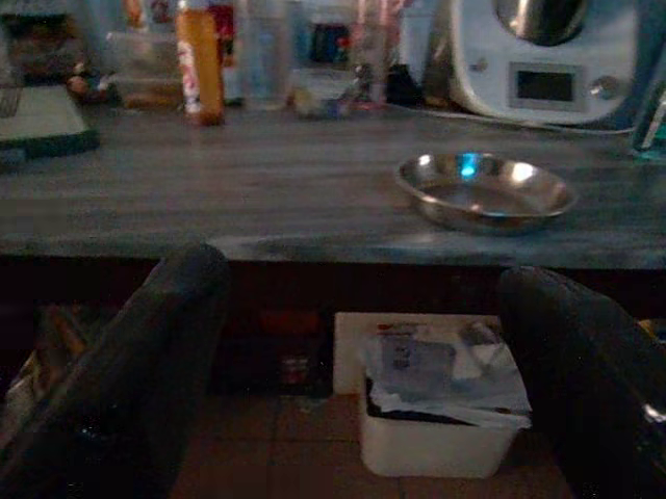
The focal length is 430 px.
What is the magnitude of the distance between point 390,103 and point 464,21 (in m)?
0.181

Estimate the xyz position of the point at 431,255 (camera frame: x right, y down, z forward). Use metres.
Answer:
(0.073, 0.006, 0.324)

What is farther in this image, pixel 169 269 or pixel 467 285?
pixel 467 285

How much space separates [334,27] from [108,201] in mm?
601

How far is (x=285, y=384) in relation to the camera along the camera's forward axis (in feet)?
3.432

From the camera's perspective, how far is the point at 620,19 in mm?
684

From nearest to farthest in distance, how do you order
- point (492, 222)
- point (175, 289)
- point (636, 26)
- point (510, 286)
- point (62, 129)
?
point (175, 289) < point (510, 286) < point (492, 222) < point (62, 129) < point (636, 26)

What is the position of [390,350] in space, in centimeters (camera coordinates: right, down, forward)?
(11.0, 20.6, 84.4)

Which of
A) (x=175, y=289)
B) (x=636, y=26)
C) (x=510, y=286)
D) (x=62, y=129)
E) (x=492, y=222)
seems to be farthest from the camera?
(x=636, y=26)

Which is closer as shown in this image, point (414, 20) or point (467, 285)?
point (467, 285)

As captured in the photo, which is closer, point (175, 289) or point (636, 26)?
point (175, 289)

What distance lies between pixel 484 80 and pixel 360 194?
1.320 feet

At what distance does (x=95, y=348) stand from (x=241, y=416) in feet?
3.361

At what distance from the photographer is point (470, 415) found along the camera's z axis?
0.749 m

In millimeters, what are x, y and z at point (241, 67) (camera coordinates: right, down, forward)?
(-155, -301, 701)

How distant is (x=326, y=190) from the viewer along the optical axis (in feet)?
1.352

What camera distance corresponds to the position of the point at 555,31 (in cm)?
66.5

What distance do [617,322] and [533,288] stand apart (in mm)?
19

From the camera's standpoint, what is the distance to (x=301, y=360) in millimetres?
1010

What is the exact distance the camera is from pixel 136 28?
0.752 metres

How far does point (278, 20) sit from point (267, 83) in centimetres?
10.0

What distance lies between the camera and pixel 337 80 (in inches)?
26.41

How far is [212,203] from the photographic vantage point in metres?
0.377
